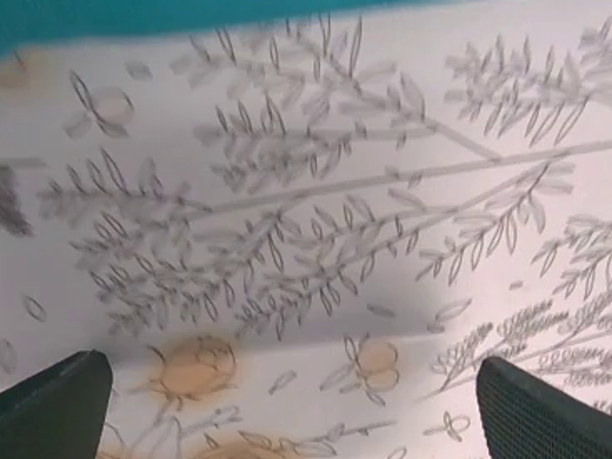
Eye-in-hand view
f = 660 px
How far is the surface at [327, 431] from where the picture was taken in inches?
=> 6.7
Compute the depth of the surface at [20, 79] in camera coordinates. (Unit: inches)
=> 4.7
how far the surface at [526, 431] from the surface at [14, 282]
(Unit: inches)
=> 4.2
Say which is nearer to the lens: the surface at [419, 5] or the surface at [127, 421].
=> surface at [419, 5]
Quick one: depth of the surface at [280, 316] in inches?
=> 6.0
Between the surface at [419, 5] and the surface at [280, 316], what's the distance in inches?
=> 2.8
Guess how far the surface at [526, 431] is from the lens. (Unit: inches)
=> 4.5
